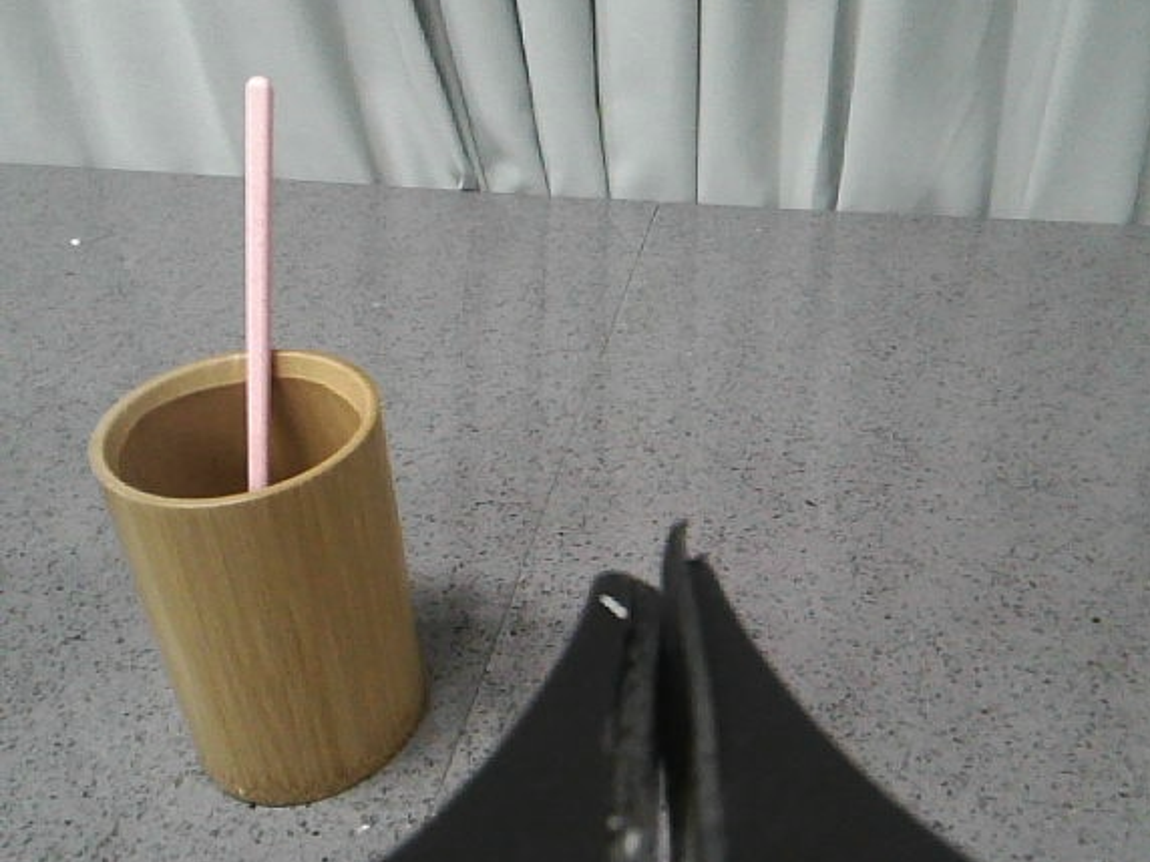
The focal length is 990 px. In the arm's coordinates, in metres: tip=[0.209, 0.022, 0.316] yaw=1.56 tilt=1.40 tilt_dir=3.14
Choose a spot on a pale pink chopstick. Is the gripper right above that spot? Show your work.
Pale pink chopstick: pixel (256, 87)
Where the gripper would land: below the picture
Error right in the picture ≈ -0.122 m
Error up in the picture ≈ 0.229 m
Picture right, in the arm's axes = (cos(yaw), sin(yaw)) = (cos(1.56), sin(1.56)) = (0.011, 1.000)
Picture up, in the arm's axes = (-sin(yaw), cos(yaw)) = (-1.000, 0.011)
Move = error right × picture right + error up × picture up = -0.122 × (0.011, 1.000) + 0.229 × (-1.000, 0.011) = (-0.230, -0.119) m
New position = tip + move = (0.209, 0.022) + (-0.230, -0.119) = (-0.021, -0.097) m
Length of the move = √((-0.230)² + (-0.119)²) = 0.259 m
Lined up (within 0.02 m)? 0.259 ≥ 0.02, so no
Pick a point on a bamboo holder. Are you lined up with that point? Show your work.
Bamboo holder: pixel (274, 593)
Where the gripper would land: below the picture
Error right in the picture ≈ -0.113 m
Error up in the picture ≈ 0.130 m
Picture right, in the arm's axes = (cos(yaw), sin(yaw)) = (cos(1.56), sin(1.56)) = (0.011, 1.000)
Picture up, in the arm's axes = (-sin(yaw), cos(yaw)) = (-1.000, 0.011)
Move = error right × picture right + error up × picture up = -0.113 × (0.011, 1.000) + 0.130 × (-1.000, 0.011) = (-0.131, -0.112) m
New position = tip + move = (0.209, 0.022) + (-0.131, -0.112) = (0.078, -0.090) m
Length of the move = √((-0.131)² + (-0.112)²) = 0.172 m
Lined up (within 0.02 m)? 0.172 ≥ 0.02, so no
